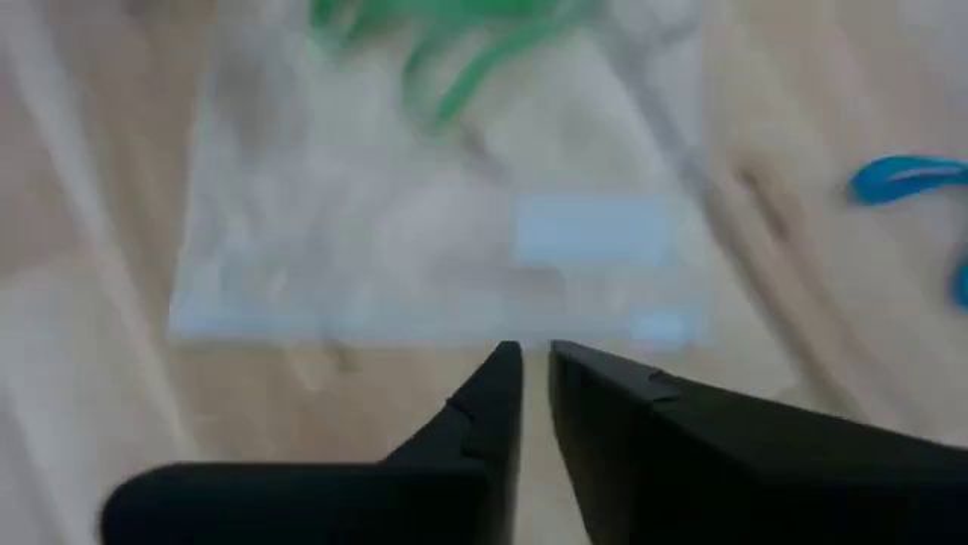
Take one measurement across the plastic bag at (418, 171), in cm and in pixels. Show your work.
Real size ≈ 15.8 cm
Endpoints: (192, 168), (682, 176)
Apparent size = √((682 − 192)² + (176 − 168)²) = 490 px
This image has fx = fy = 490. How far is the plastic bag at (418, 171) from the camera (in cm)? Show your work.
Distance from the camera = focal length × real size ÷ apparent size = 490 × 15.8 ÷ 490 = 15.8 cm
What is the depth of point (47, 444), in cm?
15.3
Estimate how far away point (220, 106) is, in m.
0.163
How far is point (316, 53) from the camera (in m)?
0.163
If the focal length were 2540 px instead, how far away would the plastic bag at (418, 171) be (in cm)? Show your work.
Distance from the camera = focal length × real size ÷ apparent size = 2540 × 15.8 ÷ 490 = 81.9 cm
